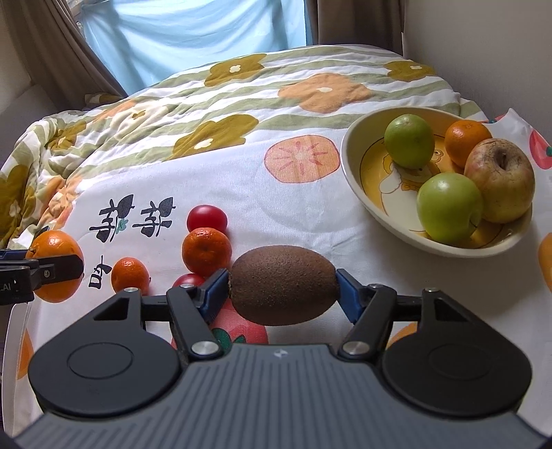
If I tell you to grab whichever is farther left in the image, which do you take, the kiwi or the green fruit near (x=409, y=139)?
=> the kiwi
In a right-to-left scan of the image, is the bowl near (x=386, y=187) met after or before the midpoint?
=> before
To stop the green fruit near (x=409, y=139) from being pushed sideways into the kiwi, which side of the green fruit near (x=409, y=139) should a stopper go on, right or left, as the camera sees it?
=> left
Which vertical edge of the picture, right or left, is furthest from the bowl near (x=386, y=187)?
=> left
